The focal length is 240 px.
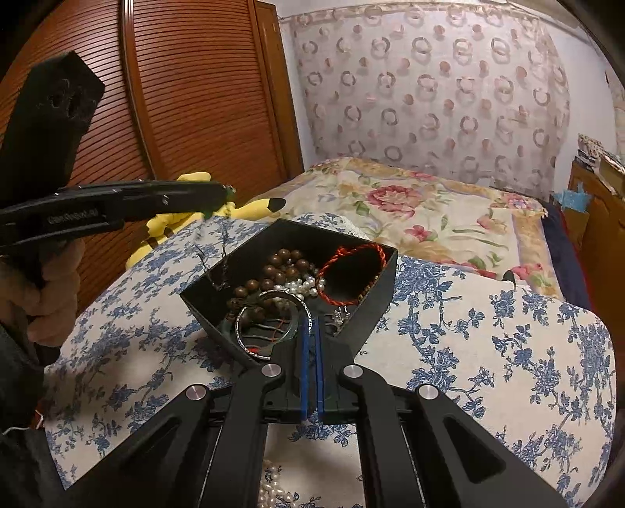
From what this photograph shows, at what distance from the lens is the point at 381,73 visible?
1.394 m

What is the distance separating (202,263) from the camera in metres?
0.310

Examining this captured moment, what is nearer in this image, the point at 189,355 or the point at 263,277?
the point at 189,355

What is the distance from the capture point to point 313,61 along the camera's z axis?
61.63 inches

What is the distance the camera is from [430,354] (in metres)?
0.160

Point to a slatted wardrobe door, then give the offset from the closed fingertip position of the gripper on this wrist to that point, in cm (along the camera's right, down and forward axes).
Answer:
(187, 97), offset (-49.8, -70.3, 57.2)

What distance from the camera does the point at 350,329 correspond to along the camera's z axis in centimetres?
14.0

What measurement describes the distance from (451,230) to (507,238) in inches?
9.24

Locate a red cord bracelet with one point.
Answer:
[351,265]

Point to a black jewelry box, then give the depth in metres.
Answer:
(374, 309), 0.169 metres

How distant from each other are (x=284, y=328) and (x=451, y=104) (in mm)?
1953

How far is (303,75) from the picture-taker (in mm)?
1702

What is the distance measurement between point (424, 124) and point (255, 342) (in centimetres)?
196.6

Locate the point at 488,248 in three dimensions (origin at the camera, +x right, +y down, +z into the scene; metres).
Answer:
(0.587, -0.050, 0.638)

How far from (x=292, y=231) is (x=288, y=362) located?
0.166 metres

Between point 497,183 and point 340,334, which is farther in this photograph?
point 497,183

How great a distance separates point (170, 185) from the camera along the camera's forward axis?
11.2cm

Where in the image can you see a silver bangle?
(269, 328)

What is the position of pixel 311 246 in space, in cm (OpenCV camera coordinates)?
(0.0, -1.6, 23.2)

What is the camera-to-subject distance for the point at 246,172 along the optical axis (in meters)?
1.105

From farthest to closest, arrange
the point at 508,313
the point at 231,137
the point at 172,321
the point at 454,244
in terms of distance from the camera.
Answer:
the point at 231,137, the point at 454,244, the point at 172,321, the point at 508,313
